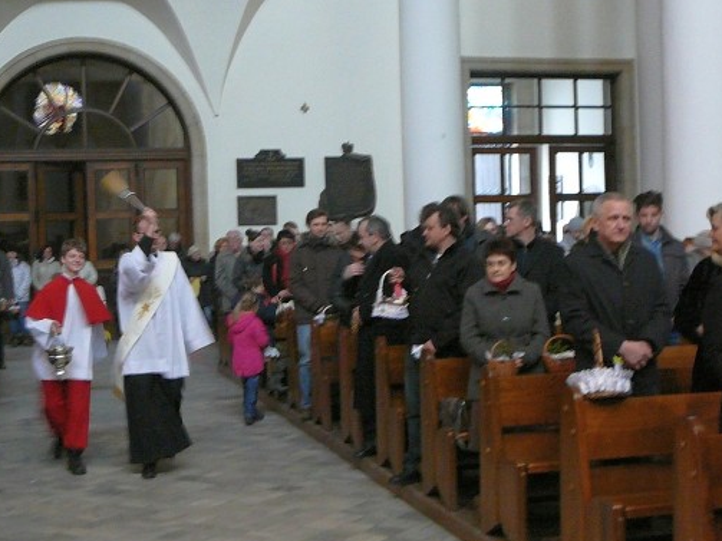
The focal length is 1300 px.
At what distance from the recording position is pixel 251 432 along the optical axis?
379 inches

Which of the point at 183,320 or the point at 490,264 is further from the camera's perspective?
the point at 183,320

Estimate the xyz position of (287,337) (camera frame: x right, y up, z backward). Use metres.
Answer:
(-0.58, -0.54, -10.40)

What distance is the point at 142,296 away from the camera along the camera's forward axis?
826 cm

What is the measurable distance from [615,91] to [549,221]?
74.6 inches

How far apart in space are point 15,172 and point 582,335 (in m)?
11.7

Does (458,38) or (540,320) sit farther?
(458,38)

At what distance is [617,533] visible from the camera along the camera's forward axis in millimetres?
4732

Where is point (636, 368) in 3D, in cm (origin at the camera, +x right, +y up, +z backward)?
(119, -42, -562)

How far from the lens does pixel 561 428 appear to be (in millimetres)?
5159

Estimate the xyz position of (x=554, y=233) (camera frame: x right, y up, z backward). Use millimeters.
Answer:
(2487, 479, -16719)

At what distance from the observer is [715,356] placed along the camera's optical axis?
478 cm

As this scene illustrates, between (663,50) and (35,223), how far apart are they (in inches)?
338

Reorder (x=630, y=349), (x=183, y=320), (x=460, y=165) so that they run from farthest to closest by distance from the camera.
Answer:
(x=460, y=165) > (x=183, y=320) > (x=630, y=349)

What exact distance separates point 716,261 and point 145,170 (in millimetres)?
11830

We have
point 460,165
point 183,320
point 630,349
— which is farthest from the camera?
point 460,165

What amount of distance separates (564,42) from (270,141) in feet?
12.8

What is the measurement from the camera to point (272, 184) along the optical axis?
16.0m

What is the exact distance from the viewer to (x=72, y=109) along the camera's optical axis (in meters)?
16.2

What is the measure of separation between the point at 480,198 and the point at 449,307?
9.83 metres

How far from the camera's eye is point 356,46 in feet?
52.9

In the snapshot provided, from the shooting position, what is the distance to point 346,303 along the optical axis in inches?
351

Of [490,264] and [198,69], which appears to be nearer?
[490,264]
